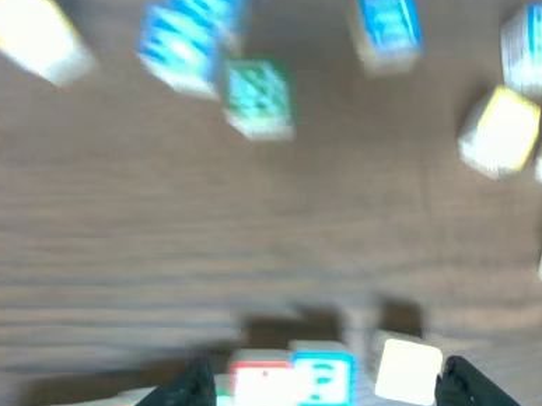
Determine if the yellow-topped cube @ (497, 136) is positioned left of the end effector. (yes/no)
no
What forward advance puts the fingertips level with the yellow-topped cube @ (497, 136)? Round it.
0.18 metres
